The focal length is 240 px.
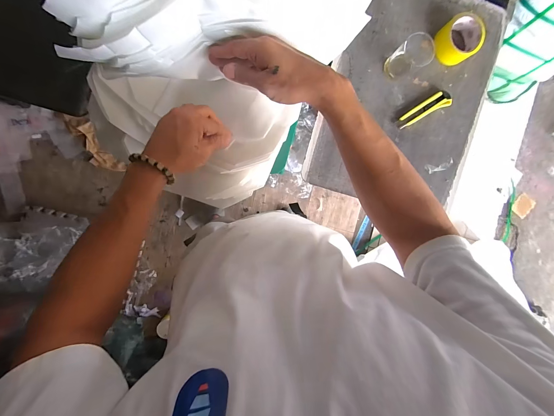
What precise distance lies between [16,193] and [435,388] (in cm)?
172.0

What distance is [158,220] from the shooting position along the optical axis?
129.2 cm

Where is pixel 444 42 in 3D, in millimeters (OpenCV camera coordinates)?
(392, -387, 572)

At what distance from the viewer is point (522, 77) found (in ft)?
4.004

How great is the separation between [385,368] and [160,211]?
1.311 m

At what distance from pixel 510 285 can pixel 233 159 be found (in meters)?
1.876

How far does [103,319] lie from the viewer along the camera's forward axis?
0.316 meters

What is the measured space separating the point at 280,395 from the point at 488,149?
1825 millimetres

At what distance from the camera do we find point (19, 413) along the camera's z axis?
0.200 metres

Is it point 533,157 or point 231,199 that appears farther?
point 533,157

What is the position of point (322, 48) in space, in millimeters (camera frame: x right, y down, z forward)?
(85, -296, 452)

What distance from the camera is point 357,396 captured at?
0.168 meters

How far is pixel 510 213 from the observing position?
167.1 cm

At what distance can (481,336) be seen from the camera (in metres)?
0.211

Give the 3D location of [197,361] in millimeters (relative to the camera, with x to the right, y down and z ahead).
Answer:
(-66, 127, 202)

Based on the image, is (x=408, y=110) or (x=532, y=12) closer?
(x=408, y=110)

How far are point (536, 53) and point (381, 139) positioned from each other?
1.467m

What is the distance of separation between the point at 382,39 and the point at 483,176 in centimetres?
135.0

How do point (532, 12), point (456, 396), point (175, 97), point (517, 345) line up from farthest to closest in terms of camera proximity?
point (532, 12) > point (175, 97) > point (517, 345) > point (456, 396)

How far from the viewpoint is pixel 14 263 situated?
115.2 centimetres

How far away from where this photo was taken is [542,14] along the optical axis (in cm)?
96.4

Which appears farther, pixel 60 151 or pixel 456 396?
pixel 60 151

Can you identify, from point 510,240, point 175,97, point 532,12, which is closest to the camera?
point 175,97
